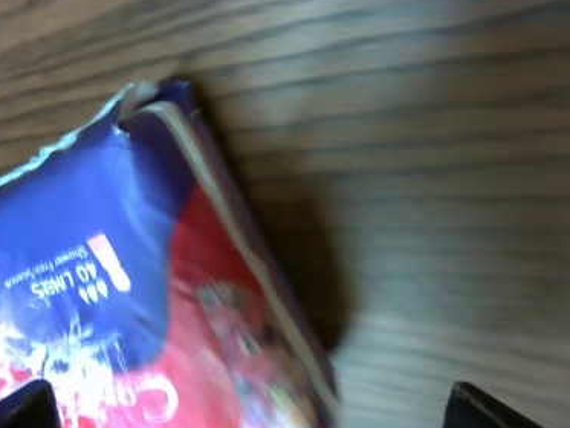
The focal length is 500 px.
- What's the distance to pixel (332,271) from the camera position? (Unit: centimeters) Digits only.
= 17.8
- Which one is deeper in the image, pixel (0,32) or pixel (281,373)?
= pixel (0,32)
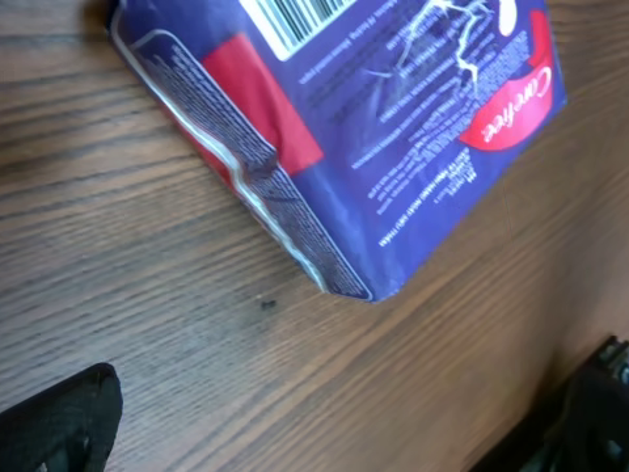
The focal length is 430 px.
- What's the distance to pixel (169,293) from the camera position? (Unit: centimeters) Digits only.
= 16.4
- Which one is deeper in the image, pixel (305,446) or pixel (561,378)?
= pixel (561,378)
